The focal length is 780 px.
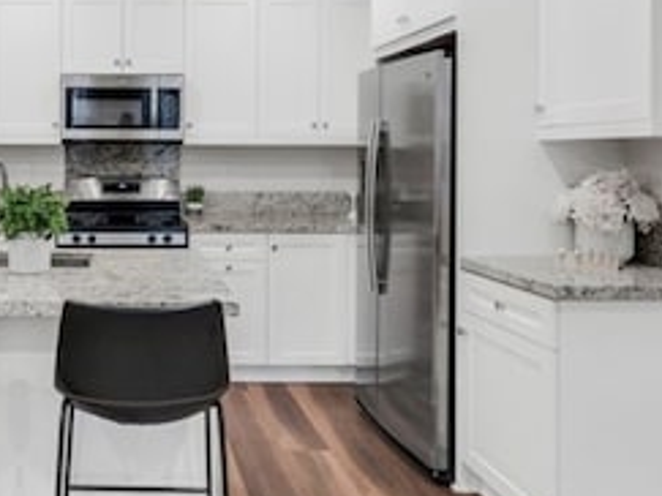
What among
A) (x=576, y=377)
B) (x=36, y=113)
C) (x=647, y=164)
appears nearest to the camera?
(x=576, y=377)

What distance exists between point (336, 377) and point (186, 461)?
249 cm

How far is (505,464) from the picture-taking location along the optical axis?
3.22 metres

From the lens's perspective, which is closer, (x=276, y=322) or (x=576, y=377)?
(x=576, y=377)

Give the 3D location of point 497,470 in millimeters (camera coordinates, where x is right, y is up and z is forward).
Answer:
(554, -796, 3284)

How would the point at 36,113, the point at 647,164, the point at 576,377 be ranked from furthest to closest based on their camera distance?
the point at 36,113, the point at 647,164, the point at 576,377

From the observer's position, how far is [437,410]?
140 inches

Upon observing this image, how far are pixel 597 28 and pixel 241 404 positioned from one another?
100 inches

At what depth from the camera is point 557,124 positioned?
3262 mm

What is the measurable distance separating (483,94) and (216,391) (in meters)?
1.93

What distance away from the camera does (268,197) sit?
17.2 ft

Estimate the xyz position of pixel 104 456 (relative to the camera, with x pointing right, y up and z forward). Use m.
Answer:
(-0.70, -0.64, 2.40)

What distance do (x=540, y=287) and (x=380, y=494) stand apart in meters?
1.13

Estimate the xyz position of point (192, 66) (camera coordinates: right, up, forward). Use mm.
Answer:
(-857, 1123, 4716)

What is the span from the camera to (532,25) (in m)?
3.41

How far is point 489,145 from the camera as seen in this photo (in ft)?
11.3

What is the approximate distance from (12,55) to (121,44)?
2.24ft

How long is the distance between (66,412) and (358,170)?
3245mm

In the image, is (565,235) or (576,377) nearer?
(576,377)

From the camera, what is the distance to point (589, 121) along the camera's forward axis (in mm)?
3076

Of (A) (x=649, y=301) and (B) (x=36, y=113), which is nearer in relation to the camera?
(A) (x=649, y=301)

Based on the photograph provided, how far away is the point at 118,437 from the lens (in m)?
2.41

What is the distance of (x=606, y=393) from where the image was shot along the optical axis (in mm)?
2878
